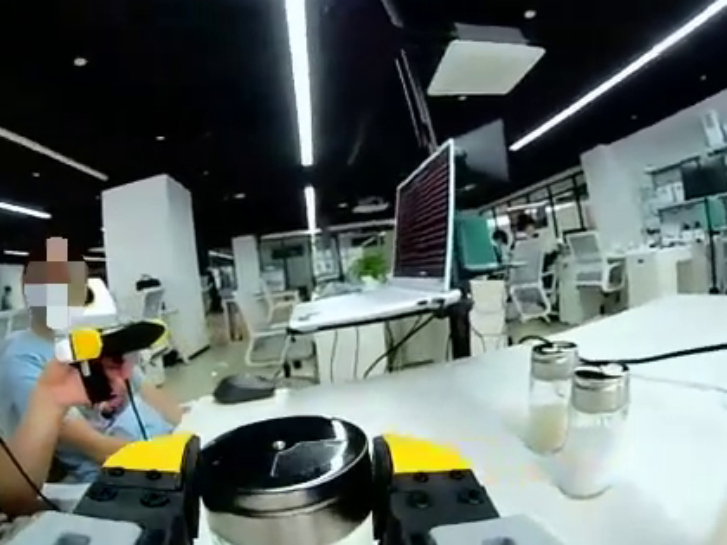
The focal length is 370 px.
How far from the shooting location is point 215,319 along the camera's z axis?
5.331 meters

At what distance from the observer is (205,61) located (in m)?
2.574

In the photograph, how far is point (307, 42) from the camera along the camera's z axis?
87.31 inches

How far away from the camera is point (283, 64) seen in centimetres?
294.4

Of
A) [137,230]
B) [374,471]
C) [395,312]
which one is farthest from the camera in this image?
[137,230]

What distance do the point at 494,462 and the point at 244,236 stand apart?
5719 millimetres

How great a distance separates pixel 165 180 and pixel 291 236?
218.2 centimetres

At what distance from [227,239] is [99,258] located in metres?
2.132

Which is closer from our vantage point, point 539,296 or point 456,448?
point 456,448

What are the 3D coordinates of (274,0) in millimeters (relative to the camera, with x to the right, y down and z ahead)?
(-541, -2014, 2089)

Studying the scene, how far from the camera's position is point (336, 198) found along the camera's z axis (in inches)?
231.60

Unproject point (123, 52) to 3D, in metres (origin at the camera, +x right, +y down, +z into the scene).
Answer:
(-1.806, -1.808, 2.054)

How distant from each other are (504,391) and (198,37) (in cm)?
307.0

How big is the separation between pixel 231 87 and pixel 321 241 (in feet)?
9.930

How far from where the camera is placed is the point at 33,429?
0.273 metres

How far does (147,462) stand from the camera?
0.073m

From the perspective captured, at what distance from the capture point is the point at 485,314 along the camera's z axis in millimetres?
2075

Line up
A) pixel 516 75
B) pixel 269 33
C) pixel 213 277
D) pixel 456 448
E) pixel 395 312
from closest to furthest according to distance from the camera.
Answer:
1. pixel 456 448
2. pixel 395 312
3. pixel 269 33
4. pixel 516 75
5. pixel 213 277

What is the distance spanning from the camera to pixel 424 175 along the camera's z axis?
2.298 feet

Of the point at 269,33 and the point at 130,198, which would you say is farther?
the point at 130,198

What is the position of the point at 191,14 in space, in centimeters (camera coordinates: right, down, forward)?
(-115.0, -192.9, 196.7)

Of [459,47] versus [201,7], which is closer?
[201,7]

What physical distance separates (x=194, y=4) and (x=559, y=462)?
9.646 feet
